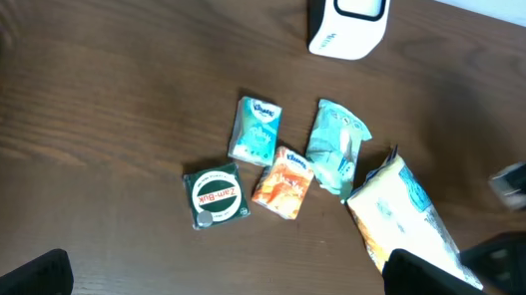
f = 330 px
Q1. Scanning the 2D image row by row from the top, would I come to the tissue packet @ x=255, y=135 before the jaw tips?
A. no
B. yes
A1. B

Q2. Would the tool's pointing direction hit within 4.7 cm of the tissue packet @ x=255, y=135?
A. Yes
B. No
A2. B

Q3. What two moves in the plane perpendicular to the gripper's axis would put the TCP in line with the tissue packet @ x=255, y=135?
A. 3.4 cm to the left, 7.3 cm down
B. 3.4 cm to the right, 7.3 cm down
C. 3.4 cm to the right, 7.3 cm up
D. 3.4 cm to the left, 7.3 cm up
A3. B

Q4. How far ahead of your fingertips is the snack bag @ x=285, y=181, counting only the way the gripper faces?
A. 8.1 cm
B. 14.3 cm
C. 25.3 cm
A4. C

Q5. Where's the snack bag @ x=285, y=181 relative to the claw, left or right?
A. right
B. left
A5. A

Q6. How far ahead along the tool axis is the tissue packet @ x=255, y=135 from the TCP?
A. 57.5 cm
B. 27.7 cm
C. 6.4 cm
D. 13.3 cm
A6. B

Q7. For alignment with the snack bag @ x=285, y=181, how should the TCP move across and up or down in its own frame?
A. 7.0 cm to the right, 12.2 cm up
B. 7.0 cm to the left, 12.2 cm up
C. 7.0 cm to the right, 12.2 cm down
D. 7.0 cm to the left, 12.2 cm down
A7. C

